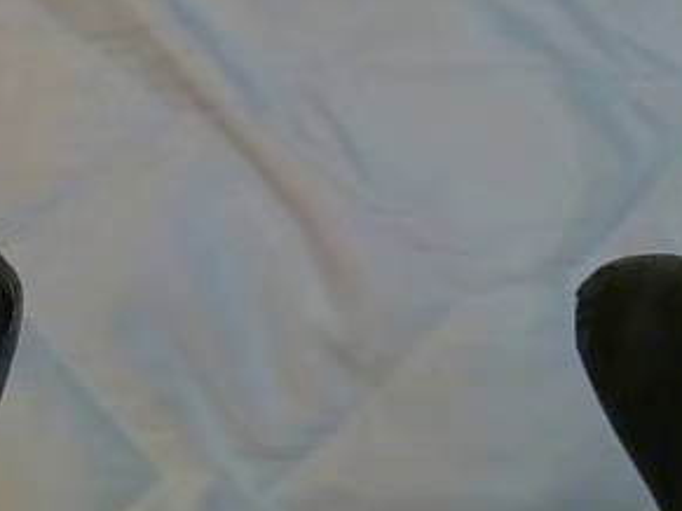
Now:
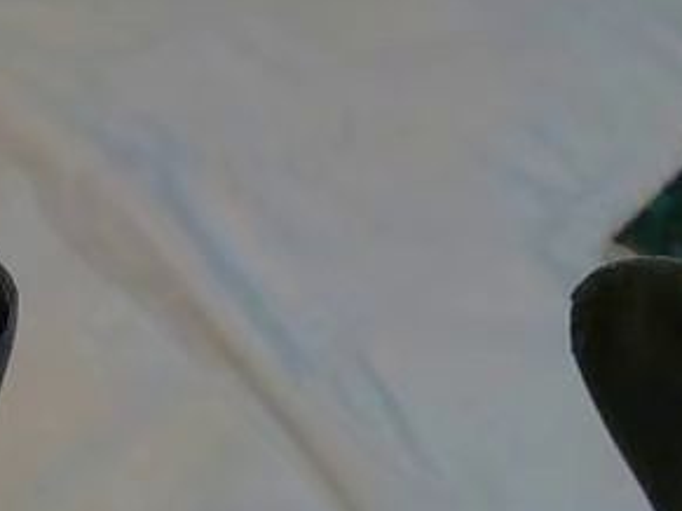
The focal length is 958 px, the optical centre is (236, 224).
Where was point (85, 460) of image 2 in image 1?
[69, 192]
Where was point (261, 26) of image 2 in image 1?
out of view
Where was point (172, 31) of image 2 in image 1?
out of view
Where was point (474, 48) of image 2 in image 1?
out of view
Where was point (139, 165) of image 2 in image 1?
out of view
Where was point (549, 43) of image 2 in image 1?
out of view
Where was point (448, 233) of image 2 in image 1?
out of view
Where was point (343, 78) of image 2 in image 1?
out of view
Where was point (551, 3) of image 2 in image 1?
out of view
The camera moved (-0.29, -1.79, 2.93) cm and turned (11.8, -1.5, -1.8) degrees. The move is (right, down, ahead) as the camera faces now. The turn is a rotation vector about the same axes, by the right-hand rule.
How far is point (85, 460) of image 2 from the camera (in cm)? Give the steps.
In image 1: (69, 192)
Lens distortion: small
Corrected for the turn = (69, 192) rotated by (-11.8, 1.5, 1.8) degrees = (91, 386)
Parallax in y = 386 - 460 = -74 px
Pixels from centre = 386 - 224 = 162 px
Depth = (focal length · move down - pixels from centre · move ahead) / parallax = (958 · (-1.79) - 162 · 2.93) / (-74) = (-1714.82 - 474.66) / (-74) = -2189.48 / (-74) = 29.6 cm
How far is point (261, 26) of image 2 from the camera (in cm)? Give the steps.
In image 1: out of view, so can't triangulate
Depth by eye ≈ 47.3 cm
